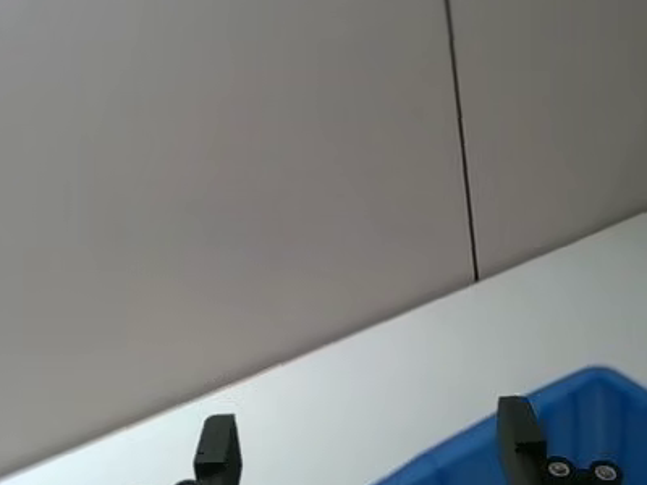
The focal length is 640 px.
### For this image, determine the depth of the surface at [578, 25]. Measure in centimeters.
about 58.8 centimeters

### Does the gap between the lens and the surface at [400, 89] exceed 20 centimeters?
yes

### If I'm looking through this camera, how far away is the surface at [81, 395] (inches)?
about 20.2 inches

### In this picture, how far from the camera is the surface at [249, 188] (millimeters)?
about 514 millimeters

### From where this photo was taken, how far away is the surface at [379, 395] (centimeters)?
about 50.1 centimeters

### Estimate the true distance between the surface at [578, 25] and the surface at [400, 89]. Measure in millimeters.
about 198 millimeters

